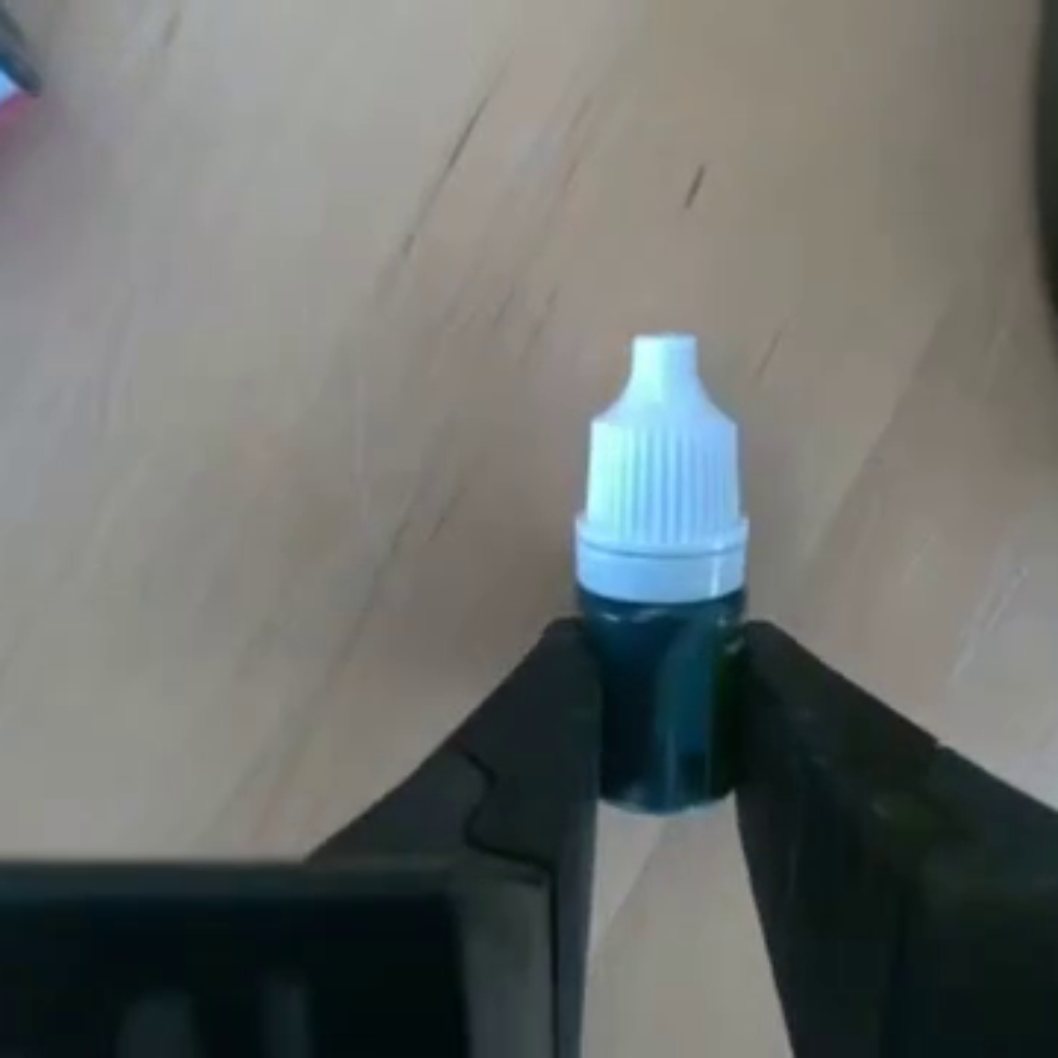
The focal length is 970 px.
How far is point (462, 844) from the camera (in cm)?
6.1
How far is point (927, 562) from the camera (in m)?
0.12
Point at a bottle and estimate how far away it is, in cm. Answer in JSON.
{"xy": [662, 530], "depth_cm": 9.4}
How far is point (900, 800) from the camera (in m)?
0.07
